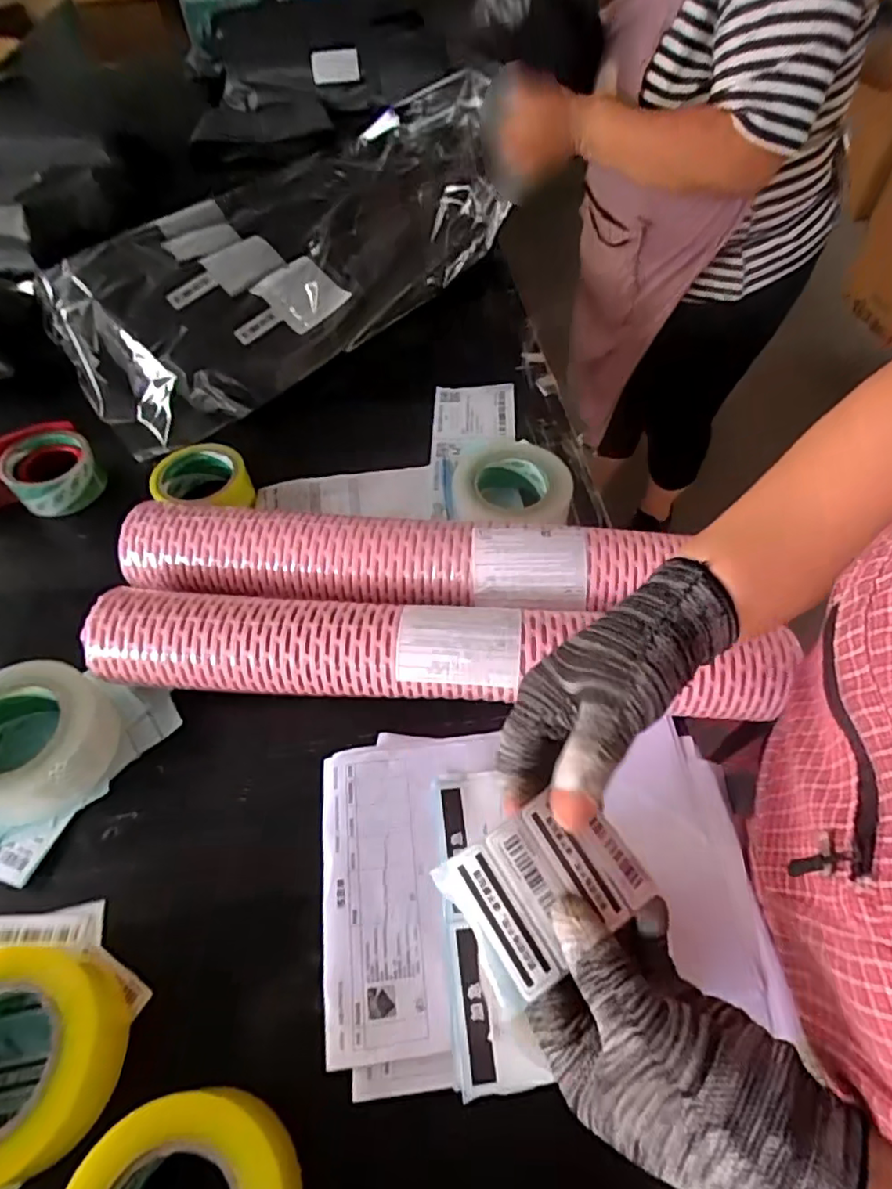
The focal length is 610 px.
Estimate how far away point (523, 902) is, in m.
0.290
